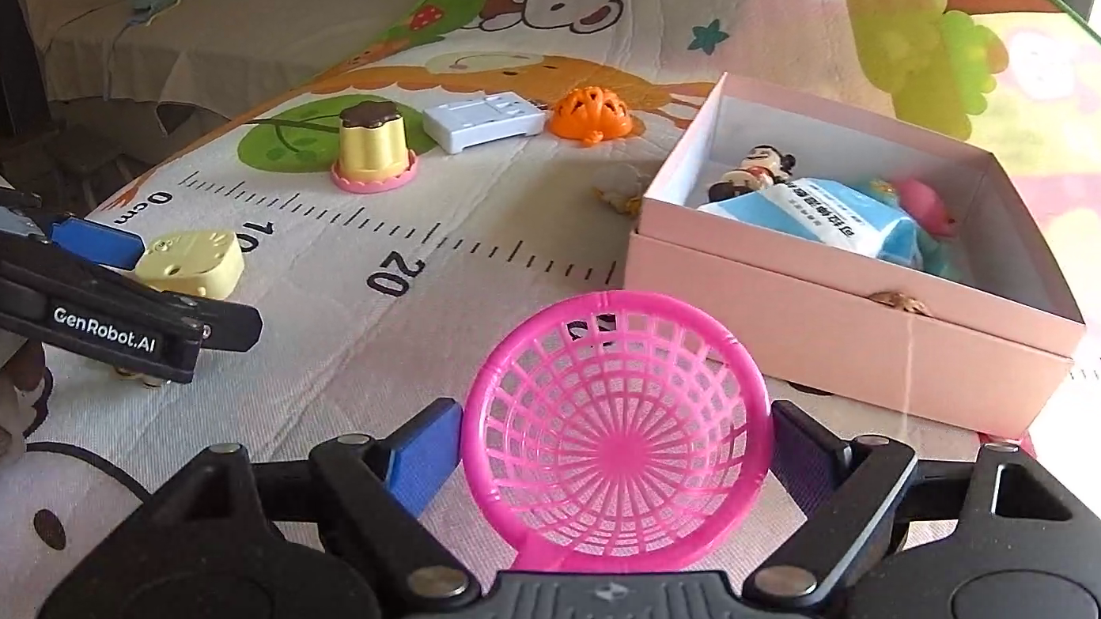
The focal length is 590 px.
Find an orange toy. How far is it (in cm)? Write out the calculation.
Pixel: (588, 114)
Opposite edges: (551, 115), (629, 115)
Span in the image = 629 - 551 = 78 px
True span ≈ 5.7 cm
Distance from the camera = focal length × true span / span in the image = 590 × 5.7 / 78 = 43.1 cm
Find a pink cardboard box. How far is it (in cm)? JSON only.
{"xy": [996, 346], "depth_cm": 19.8}
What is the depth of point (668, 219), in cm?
22.1
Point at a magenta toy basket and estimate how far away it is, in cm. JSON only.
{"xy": [618, 417], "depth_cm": 13.4}
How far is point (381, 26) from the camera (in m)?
0.901
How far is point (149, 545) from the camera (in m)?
0.051
